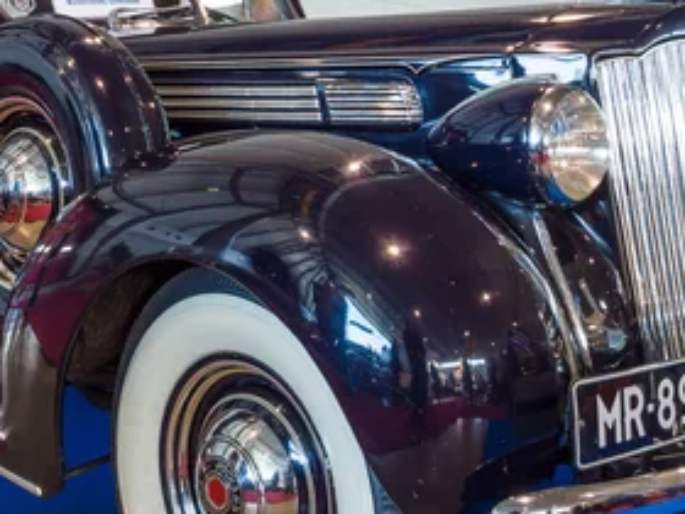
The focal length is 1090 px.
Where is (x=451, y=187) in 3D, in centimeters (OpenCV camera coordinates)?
(20, -13, 199)

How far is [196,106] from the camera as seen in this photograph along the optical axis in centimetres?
258

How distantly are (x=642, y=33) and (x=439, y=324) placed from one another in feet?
2.59

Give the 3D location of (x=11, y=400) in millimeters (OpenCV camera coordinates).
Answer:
(-691, 298, 2234)

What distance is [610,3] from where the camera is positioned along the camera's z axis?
89.0 inches

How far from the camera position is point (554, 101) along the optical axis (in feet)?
6.37

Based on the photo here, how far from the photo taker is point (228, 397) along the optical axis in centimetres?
198

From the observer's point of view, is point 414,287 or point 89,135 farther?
point 89,135

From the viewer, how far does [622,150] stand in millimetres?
2074

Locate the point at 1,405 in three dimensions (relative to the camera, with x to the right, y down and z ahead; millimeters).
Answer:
(-726, 315, 2281)

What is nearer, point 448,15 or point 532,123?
point 532,123

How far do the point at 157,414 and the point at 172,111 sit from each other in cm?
87

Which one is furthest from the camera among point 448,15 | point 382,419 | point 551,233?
point 448,15

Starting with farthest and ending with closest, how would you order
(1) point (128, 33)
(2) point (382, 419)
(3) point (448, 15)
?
(1) point (128, 33) → (3) point (448, 15) → (2) point (382, 419)

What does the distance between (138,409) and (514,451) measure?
759 millimetres

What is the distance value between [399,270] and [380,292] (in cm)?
5

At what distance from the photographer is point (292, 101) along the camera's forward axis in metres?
2.42

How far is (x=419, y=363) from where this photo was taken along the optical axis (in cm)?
166

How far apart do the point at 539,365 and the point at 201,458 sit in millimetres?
656

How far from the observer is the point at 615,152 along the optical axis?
207 centimetres

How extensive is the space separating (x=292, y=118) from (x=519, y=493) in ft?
3.50

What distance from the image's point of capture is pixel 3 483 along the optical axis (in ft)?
9.99

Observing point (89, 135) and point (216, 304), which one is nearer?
point (216, 304)
